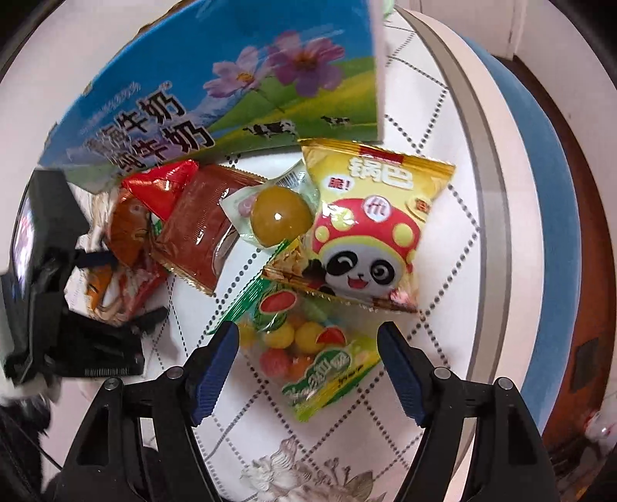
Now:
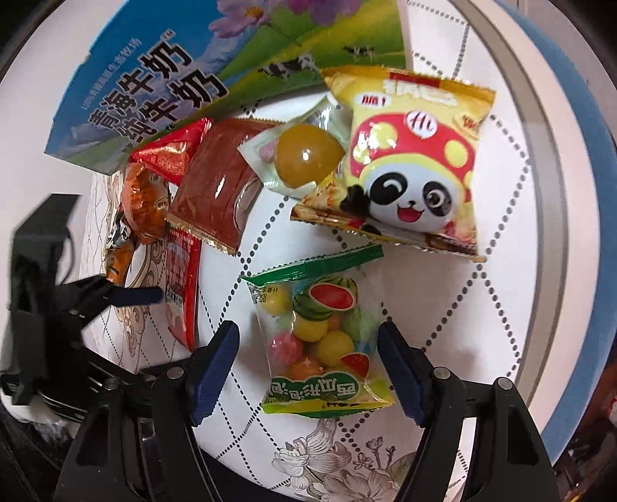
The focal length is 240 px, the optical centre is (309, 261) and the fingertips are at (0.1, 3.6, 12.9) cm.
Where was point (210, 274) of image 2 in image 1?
[187, 309]
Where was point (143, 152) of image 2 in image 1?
[131, 182]
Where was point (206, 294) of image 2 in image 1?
[183, 327]
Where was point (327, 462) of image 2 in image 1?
[290, 478]
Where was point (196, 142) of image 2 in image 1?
[181, 182]
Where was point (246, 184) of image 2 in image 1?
[225, 234]
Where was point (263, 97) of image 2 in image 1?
[246, 150]
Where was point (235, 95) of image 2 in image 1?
[220, 146]
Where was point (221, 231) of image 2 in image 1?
[201, 273]
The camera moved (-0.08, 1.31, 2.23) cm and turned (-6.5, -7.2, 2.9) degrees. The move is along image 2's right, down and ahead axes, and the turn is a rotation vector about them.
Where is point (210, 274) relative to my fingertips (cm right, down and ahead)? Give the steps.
Match in image 1: (187, 309)
Lens distortion: too large to triangulate
Depth ≈ 16.5 cm
Right of the camera ≈ -7.3 cm
Down from the camera ≈ 1.0 cm
From the fingertips = (right, down, depth) − fingertips = (-7.3, 1.0, 16.5) − (0.1, 3.6, 12.9) = (-7.4, -2.6, 3.6) cm
Between the fingers? no
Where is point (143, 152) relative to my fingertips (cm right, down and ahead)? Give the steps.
Match in image 1: (131, 182)
Lens distortion: too large to triangulate
Depth ≈ 16.0 cm
Right of the camera ≈ -15.0 cm
Down from the camera ≈ -9.8 cm
From the fingertips = (right, down, depth) − fingertips = (-15.0, -9.8, 16.0) − (0.1, 3.6, 12.9) = (-15.1, -13.4, 3.1) cm
Between the fingers? no
